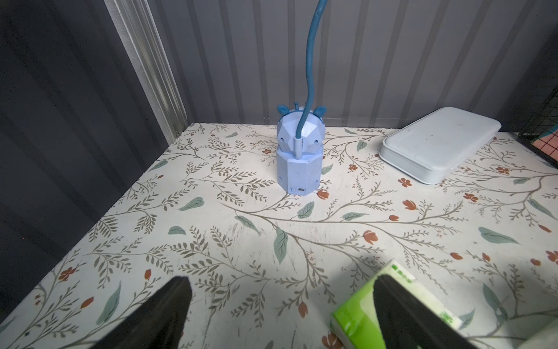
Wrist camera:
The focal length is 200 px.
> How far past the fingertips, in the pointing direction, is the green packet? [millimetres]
15 mm more.
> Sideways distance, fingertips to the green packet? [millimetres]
From here, 54 mm to the right.
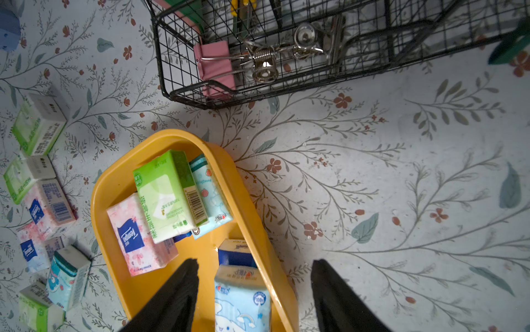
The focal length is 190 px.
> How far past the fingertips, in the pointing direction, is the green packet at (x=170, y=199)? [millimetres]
81 mm more.
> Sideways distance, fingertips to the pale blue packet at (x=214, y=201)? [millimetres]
From here, 47 mm to the left.
